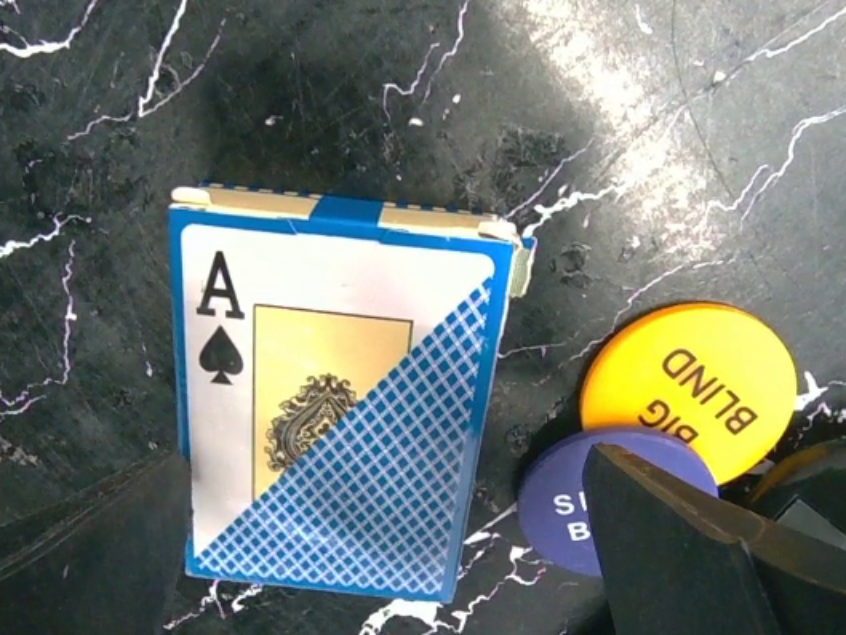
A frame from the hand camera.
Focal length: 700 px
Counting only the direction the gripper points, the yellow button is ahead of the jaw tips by 1.6 centimeters.
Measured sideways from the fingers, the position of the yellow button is 7.5 centimeters to the right.
